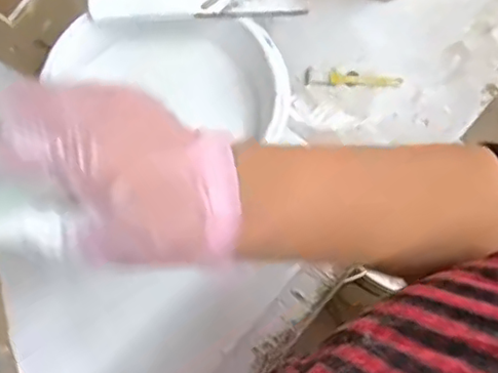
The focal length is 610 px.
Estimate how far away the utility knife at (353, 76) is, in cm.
65.2
